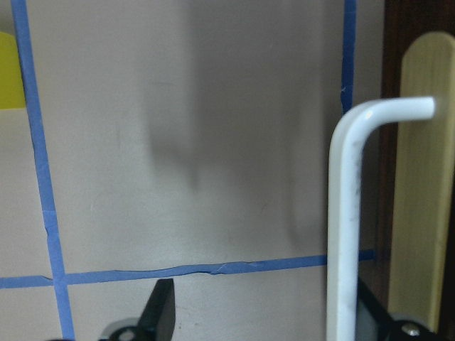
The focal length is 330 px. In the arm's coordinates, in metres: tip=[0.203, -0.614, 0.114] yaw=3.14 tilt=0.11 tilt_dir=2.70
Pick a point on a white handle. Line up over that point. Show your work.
White handle: pixel (352, 131)
Spot straight below the gripper: (230, 217)
Error right in the image ~ 0.044 m
Error up in the image ~ 0.076 m
Image right, in the arm's axes = (cos(yaw), sin(yaw)) = (cos(3.14), sin(3.14)) = (-1.000, 0.002)
Image up, in the arm's axes = (-sin(yaw), cos(yaw)) = (-0.002, -1.000)
Move = error right * image right + error up * image up = 0.044 * (-1.000, 0.002) + 0.076 * (-0.002, -1.000) = (-0.044, -0.076) m
New position = tip + move = (0.203, -0.614) + (-0.044, -0.076) = (0.159, -0.690) m
Length of the move = sqrt((-0.044)**2 + (-0.076)**2) = 0.088 m
Lined up already (within 0.02 m)? 0.088 >= 0.02, so no
